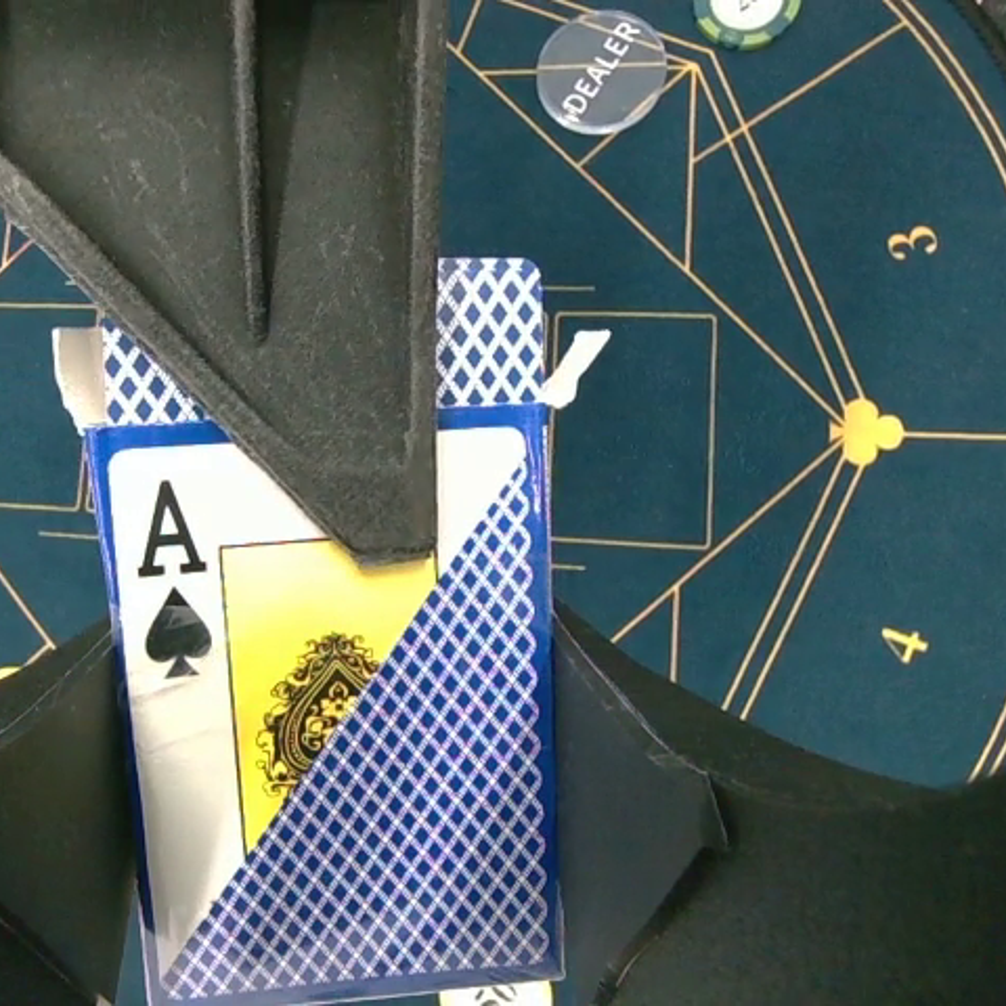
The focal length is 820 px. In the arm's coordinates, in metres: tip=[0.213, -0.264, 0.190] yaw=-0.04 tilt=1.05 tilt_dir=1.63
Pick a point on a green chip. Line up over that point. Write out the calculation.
Green chip: pixel (740, 32)
Spot straight below the gripper: (349, 617)
Error right in the image ~ 0.121 m
Error up in the image ~ 0.232 m
Image right, in the arm's axes = (cos(yaw), sin(yaw)) = (cos(-0.04), sin(-0.04)) = (0.999, -0.040)
Image up, in the arm's axes = (-sin(yaw), cos(yaw)) = (0.040, 0.999)
Move = error right * image right + error up * image up = 0.121 * (0.999, -0.040) + 0.232 * (0.040, 0.999) = (0.130, 0.227) m
Target = tip + move = (0.213, -0.264) + (0.130, 0.227) = (0.343, -0.037) m
Length of the move = sqrt(0.130**2 + 0.227**2) = 0.262 m
Lined up before moving (within 0.02 m)? 0.262 >= 0.02, so no
